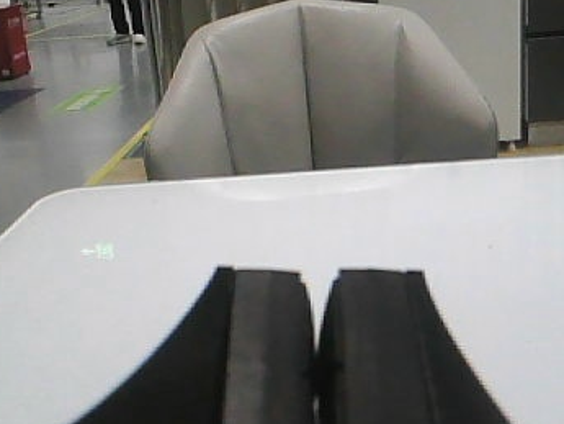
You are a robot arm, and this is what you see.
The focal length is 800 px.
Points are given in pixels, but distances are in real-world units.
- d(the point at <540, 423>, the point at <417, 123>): 72.2 cm
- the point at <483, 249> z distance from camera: 68.5 cm
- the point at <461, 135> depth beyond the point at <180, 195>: 19.0 cm
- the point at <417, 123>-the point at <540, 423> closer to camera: the point at <540, 423>
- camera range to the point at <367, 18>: 119.0 cm
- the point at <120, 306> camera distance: 65.4 cm
